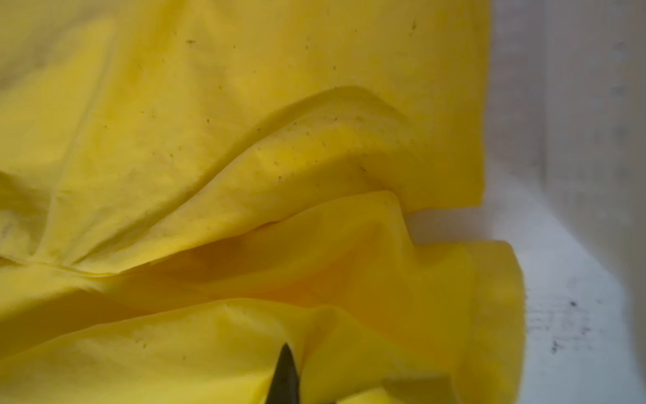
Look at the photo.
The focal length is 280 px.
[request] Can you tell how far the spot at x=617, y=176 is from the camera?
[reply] 15.2 cm
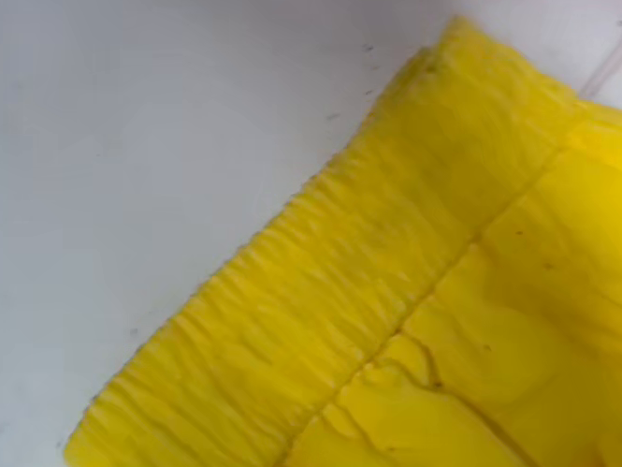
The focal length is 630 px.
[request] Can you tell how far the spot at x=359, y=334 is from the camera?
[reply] 18.8 cm
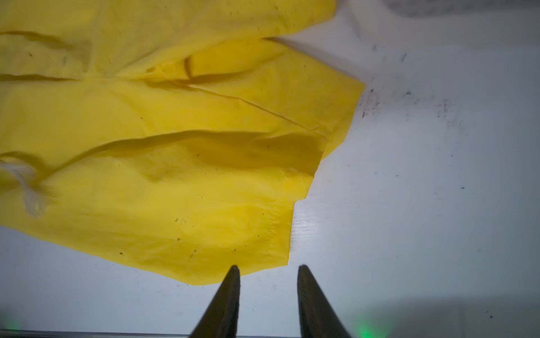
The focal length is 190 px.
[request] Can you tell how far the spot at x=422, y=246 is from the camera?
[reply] 22.0 cm
